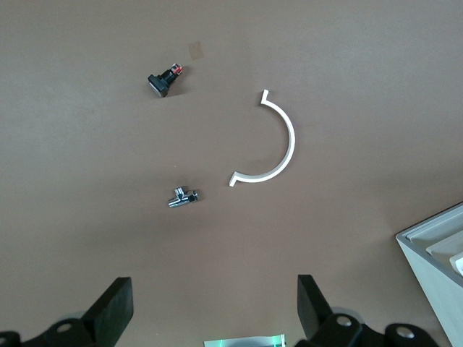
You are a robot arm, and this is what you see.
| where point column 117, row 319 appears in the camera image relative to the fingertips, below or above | Below |
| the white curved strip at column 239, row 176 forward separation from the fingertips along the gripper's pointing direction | 39.2 centimetres |
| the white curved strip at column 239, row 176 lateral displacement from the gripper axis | Right by 2.0 centimetres |
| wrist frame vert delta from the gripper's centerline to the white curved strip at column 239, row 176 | Up by 2.8 centimetres |
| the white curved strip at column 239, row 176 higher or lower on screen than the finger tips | Higher |
